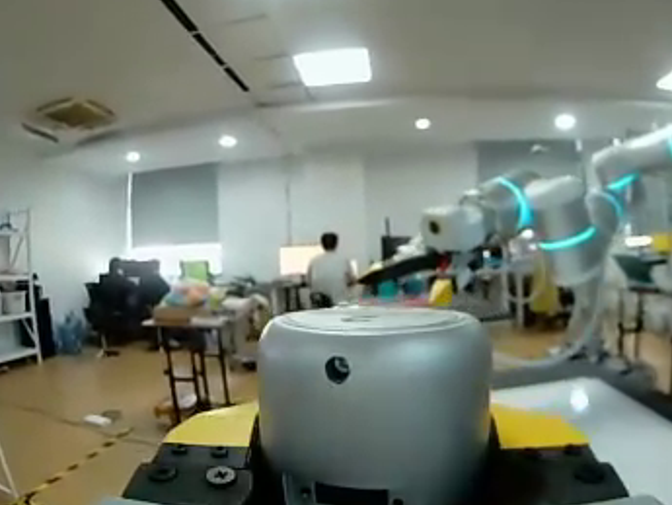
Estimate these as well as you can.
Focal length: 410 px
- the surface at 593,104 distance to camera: 12.4 ft
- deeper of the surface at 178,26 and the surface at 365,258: the surface at 365,258
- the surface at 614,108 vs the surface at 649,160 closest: the surface at 649,160
